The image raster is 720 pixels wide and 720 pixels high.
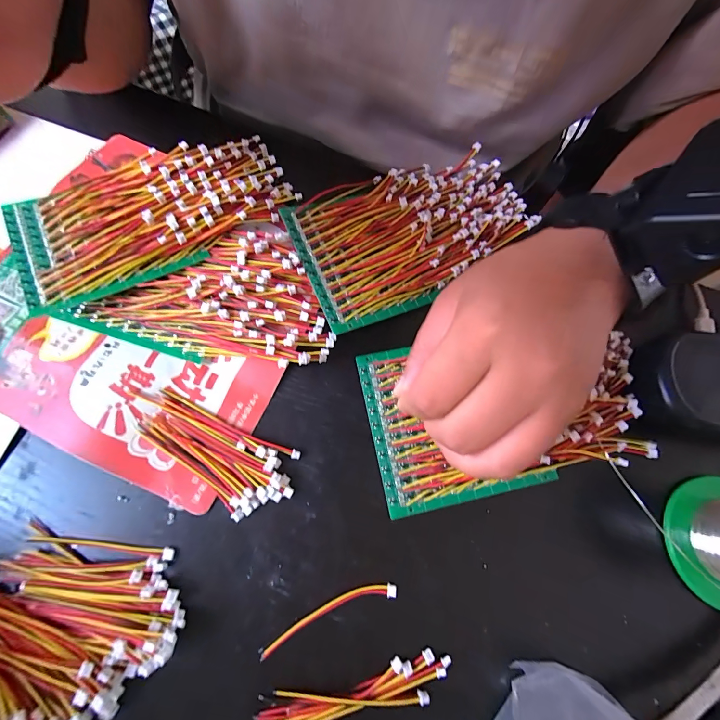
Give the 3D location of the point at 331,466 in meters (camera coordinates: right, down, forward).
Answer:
(-0.016, 0.061, 0.197)

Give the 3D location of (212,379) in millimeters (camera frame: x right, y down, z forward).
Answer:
(-89, 12, 206)

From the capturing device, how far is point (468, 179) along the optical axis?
251 millimetres

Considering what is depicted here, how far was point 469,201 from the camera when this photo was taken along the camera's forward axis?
0.798 feet

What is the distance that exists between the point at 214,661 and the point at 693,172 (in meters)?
0.295

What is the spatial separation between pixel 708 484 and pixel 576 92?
24.5 cm

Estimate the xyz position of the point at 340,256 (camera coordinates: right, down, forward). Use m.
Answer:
(-0.012, -0.067, 0.222)

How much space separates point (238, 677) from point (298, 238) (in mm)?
237

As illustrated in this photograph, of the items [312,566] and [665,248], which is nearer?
[665,248]

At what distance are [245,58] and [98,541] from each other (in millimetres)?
311

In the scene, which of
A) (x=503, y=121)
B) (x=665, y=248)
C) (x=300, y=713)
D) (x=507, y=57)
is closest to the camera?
(x=665, y=248)

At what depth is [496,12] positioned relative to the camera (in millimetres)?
189

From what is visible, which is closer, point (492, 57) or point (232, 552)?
point (232, 552)

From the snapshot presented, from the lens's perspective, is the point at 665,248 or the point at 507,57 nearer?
the point at 665,248

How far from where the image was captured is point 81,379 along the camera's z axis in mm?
196

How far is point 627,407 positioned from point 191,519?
0.250 m

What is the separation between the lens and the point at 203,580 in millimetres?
176

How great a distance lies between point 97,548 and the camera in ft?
0.585

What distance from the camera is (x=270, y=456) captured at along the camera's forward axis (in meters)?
0.190

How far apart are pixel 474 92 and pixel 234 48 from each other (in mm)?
163

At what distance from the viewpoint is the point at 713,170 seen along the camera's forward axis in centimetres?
12.5

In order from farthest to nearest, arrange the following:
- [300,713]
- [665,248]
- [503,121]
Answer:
[503,121], [300,713], [665,248]

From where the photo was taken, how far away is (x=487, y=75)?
8.37 inches
